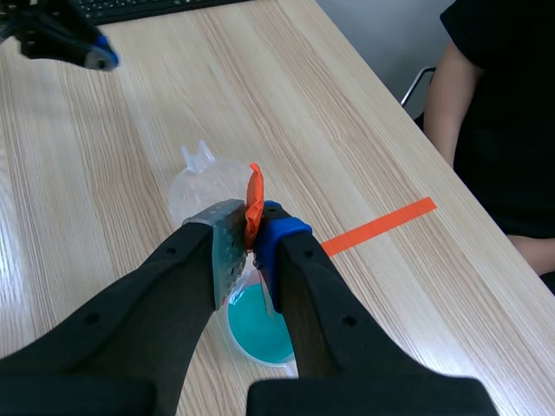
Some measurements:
camera range to the surface at (400, 186):
48.6 centimeters
depth of the surface at (423, 309):
40.8 centimeters
lens-to-surface at (338, 209) distance:
45.9 centimeters
